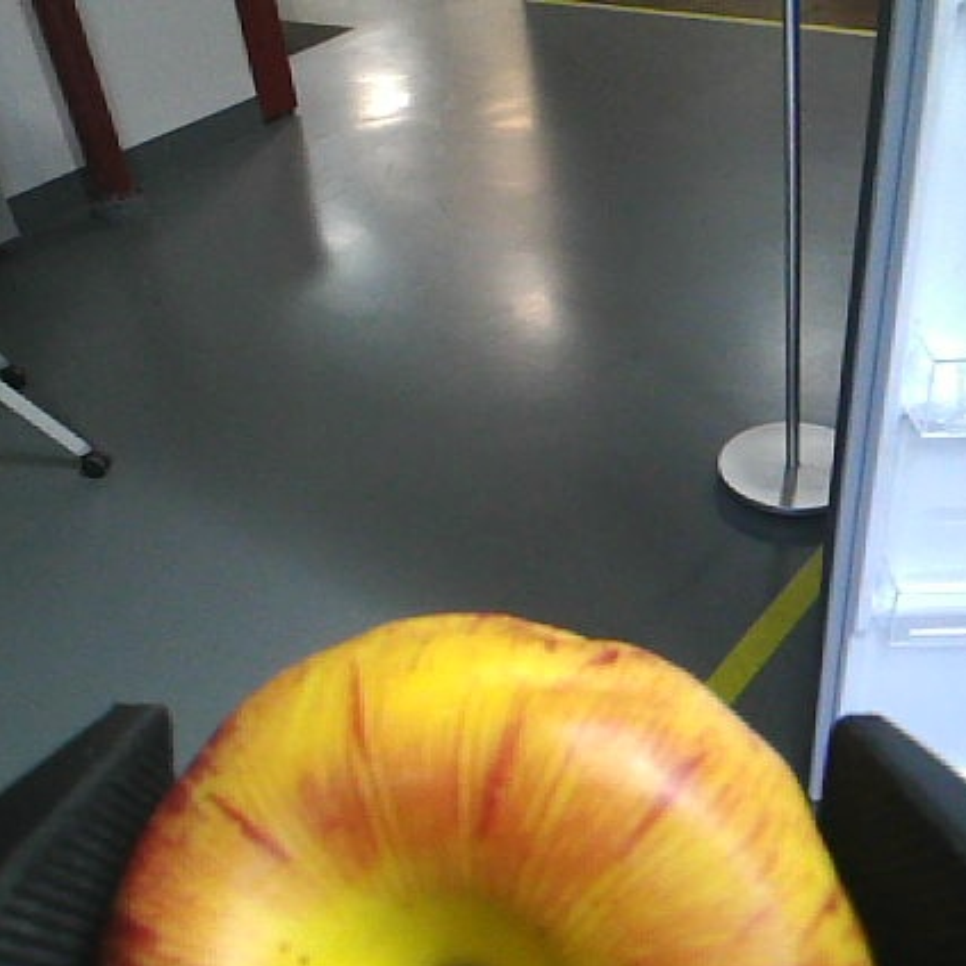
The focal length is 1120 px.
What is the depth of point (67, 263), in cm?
321.5
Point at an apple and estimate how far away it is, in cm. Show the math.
Location: (486, 855)
Edges: (135, 854), (825, 854)
Apparent span = 825 - 135 = 690 px
Actual span ≈ 5.8 cm
Distance = focal length × actual span / apparent span = 1120 × 5.8 / 690 = 9.4 cm
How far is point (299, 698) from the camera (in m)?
0.098
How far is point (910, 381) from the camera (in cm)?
104.8
